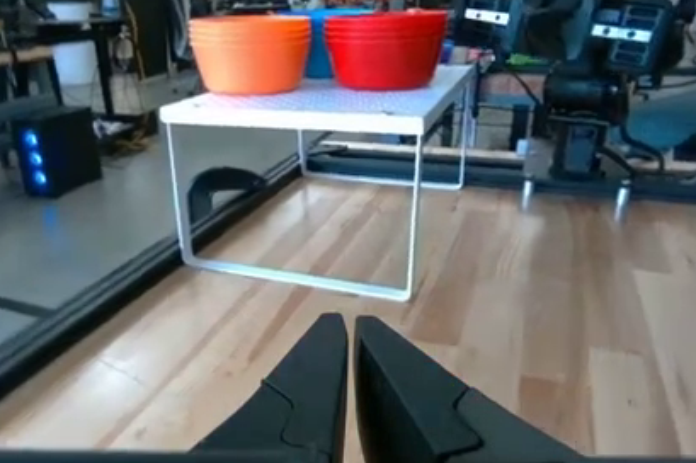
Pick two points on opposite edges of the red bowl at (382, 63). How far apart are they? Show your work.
True span: about 9.5 cm
Edges: (333, 64), (436, 62)
Span in the image = sqrt((436 - 333)^2 + (64 - 62)^2) = 103 px
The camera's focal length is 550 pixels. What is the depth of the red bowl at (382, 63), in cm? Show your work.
Depth = focal length * true span / span in the image = 550 * 9.5 / 103 = 50.7 cm
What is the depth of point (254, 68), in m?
0.498
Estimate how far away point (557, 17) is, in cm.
46.9
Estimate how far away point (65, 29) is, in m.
3.370
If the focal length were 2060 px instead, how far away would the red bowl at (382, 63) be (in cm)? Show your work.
Depth = focal length * true span / span in the image = 2060 * 9.5 / 103 = 190.0 cm
